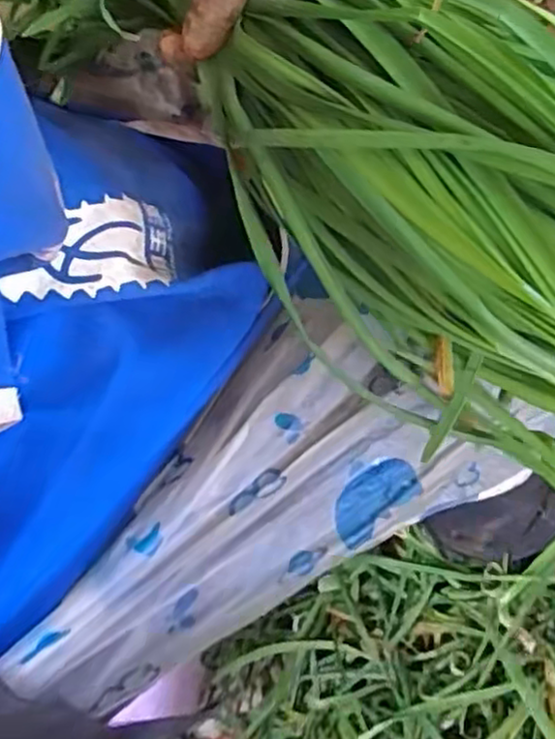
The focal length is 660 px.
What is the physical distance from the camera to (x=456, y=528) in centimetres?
63.8

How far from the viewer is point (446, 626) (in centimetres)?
64.7

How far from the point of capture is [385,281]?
0.855 ft

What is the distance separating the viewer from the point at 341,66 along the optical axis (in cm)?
23.3

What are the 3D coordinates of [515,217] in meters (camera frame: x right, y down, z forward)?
(0.084, -0.053, 0.217)

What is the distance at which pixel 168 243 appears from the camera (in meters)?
0.333

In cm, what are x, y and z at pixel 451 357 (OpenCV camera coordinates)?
(7.3, -0.7, 27.2)

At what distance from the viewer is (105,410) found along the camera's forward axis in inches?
11.37

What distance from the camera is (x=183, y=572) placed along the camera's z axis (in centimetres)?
32.3

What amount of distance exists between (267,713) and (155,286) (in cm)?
52.8

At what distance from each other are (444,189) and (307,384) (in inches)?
4.77

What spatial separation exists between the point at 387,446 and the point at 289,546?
0.060 meters

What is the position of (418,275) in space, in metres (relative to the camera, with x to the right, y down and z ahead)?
(0.054, -0.037, 0.246)

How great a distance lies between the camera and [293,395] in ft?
1.034

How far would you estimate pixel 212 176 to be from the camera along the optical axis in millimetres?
398
